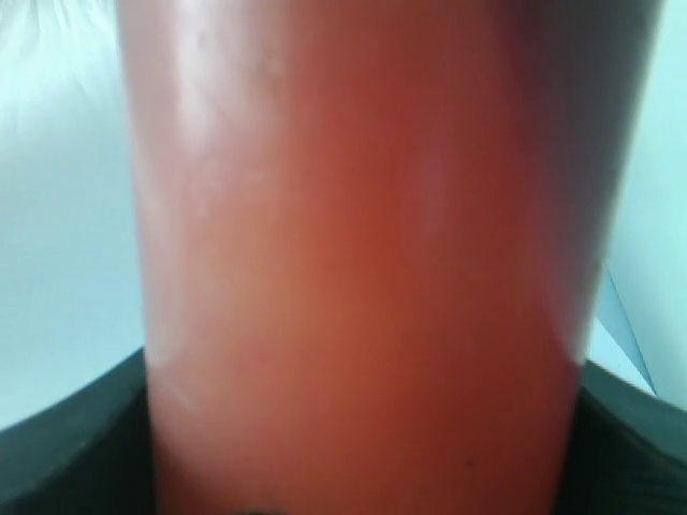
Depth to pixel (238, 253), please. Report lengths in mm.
About 71mm from the camera.

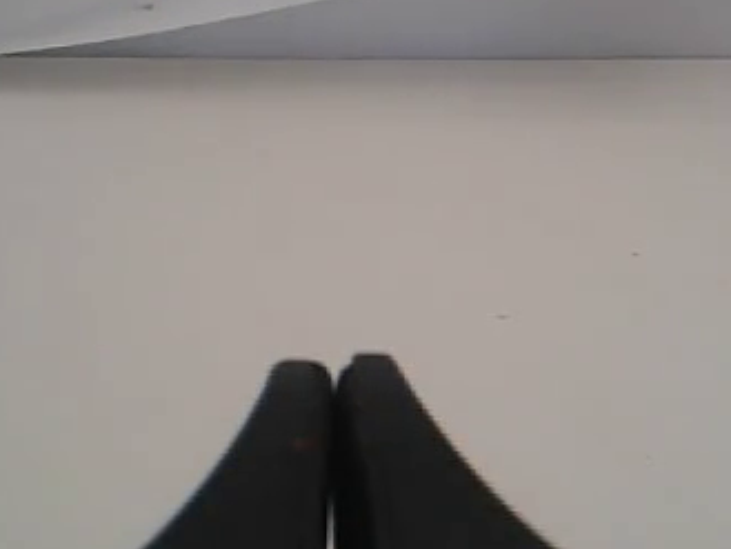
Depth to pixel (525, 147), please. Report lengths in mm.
About 508mm from the camera.

